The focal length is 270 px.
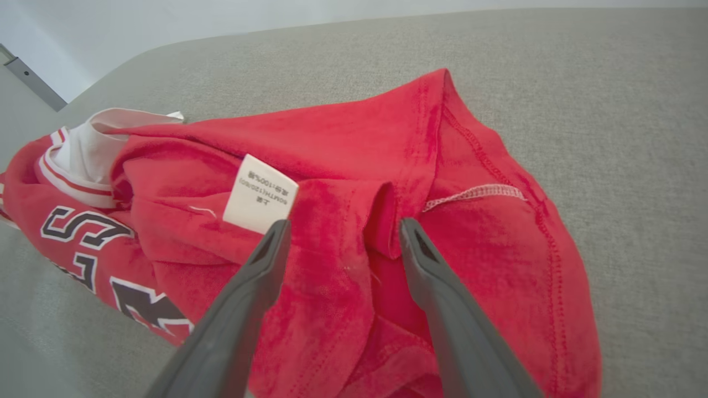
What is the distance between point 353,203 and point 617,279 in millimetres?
128

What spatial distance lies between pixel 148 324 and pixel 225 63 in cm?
31.3

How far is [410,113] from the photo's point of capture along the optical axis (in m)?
0.184

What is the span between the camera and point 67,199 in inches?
7.00

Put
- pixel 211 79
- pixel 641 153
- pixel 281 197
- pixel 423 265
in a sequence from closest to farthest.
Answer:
pixel 423 265 < pixel 281 197 < pixel 641 153 < pixel 211 79

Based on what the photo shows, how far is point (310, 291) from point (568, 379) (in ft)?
0.371

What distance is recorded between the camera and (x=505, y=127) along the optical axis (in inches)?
6.89

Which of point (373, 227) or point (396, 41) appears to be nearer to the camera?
point (373, 227)

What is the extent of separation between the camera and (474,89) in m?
0.202

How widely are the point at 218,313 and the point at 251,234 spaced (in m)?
0.055

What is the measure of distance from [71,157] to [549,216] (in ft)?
1.000

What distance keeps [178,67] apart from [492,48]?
1.262 ft

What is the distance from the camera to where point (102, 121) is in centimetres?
16.7

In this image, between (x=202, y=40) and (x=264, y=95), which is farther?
(x=202, y=40)

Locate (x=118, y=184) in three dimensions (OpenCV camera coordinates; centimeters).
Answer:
(-15.5, -2.3, 17.0)

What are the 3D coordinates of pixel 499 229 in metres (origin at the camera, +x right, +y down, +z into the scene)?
(0.069, 0.005, 0.127)

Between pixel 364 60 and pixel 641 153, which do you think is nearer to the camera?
pixel 641 153

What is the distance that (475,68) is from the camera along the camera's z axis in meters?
0.218

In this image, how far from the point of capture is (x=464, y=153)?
16.5 cm

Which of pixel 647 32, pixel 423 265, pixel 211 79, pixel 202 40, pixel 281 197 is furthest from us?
pixel 202 40

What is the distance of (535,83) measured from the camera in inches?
7.64

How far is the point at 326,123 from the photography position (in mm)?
202

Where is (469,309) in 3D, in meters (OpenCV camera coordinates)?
(0.030, 0.023, 0.069)
